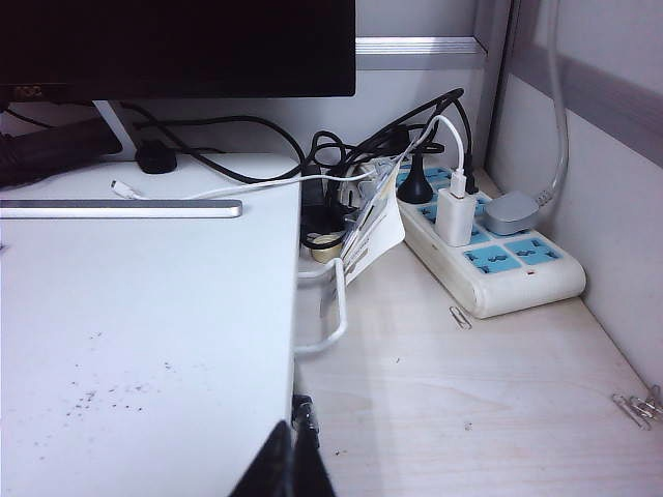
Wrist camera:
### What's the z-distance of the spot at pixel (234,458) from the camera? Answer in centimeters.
20.1 cm

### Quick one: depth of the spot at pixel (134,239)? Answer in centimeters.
36.1 cm

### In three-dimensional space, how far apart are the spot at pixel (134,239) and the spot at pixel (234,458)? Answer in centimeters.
21.7 cm

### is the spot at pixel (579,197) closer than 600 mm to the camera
yep

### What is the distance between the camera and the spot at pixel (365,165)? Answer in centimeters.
53.9 cm

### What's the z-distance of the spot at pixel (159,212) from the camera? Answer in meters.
0.385 m

